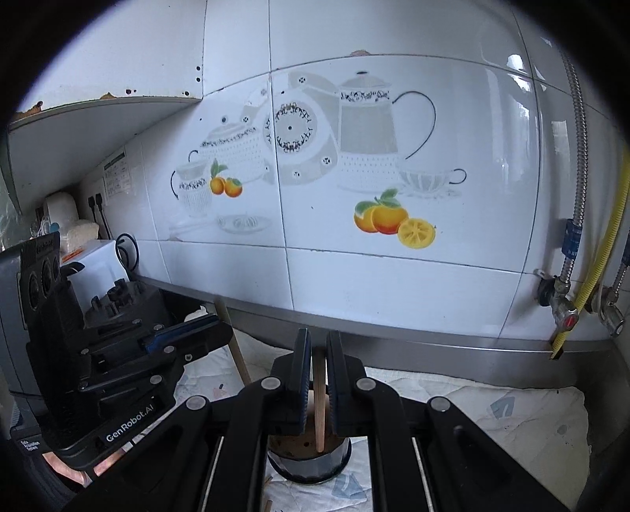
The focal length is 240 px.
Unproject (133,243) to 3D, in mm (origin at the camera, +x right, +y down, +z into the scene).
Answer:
(-469, -72, 487)

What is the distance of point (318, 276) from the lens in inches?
13.30

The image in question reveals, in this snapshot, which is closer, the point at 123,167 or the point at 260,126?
the point at 260,126

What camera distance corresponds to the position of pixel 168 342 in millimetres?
127

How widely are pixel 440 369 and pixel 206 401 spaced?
0.33 metres

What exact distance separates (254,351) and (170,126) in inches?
16.96

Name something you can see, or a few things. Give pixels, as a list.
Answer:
- pale stick [236, 351]
- paler wooden stick [320, 410]
- white appliance [99, 268]

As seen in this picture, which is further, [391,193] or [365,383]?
[391,193]

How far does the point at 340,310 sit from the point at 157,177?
417mm

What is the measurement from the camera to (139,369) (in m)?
0.09

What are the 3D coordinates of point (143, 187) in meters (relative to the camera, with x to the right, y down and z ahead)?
(-0.367, -0.180, 0.394)

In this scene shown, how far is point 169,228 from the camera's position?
0.41m

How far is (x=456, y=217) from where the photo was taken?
9.31 inches

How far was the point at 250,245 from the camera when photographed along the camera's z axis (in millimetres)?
357

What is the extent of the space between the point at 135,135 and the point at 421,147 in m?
0.53

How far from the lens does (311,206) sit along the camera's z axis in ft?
0.96

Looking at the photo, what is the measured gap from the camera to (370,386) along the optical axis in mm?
76

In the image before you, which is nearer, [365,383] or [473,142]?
[365,383]
